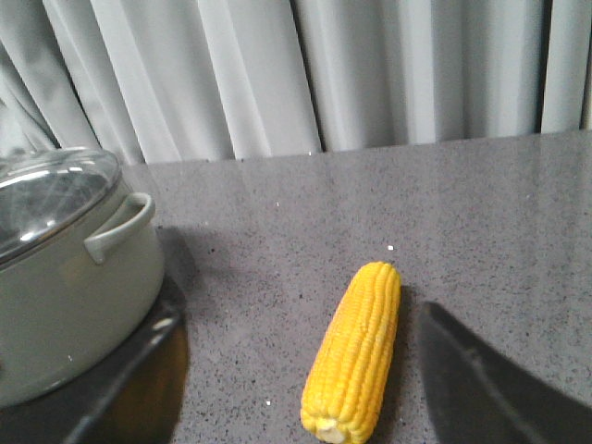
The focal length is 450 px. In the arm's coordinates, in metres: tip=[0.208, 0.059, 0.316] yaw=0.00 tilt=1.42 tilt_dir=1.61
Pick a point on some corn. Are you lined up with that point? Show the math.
Corn: pixel (344, 388)
Going straight down, the gripper lands: below the image
Offset right in the image: about -0.006 m
Offset up in the image: about 0.105 m
Image right, in the arm's axes = (cos(yaw), sin(yaw)) = (cos(0.00), sin(0.00)) = (1.000, 0.000)
Image up, in the arm's axes = (-sin(yaw), cos(yaw)) = (0.000, 1.000)
Move = offset right * image right + offset up * image up = -0.006 * (1.000, 0.000) + 0.105 * (0.000, 1.000) = (-0.006, 0.105) m
Target = tip + move = (0.208, 0.059) + (-0.006, 0.105) = (0.202, 0.164) m
Distance to move = sqrt((-0.006)^2 + 0.105^2) = 0.105 m
Lined up (within 0.02 m)? 0.105 >= 0.02, so no
